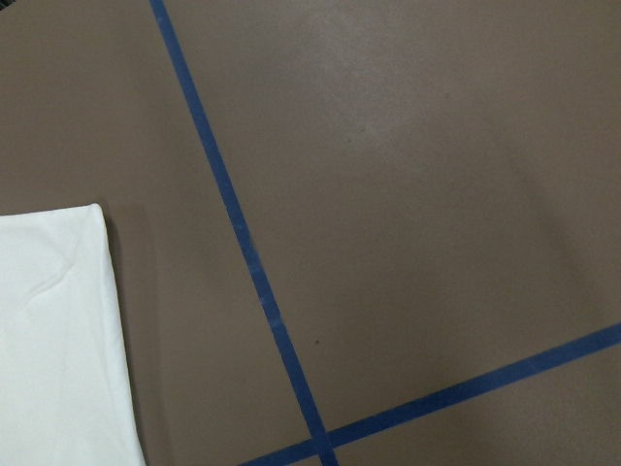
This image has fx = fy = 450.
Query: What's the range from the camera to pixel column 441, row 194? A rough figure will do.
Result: 28 cm
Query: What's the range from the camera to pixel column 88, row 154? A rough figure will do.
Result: 34 cm
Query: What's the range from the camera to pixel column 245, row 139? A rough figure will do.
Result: 31 cm
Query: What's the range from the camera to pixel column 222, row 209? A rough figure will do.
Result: 31 cm
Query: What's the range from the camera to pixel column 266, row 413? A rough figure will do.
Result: 29 cm
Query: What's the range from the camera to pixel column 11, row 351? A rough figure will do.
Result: 33 cm
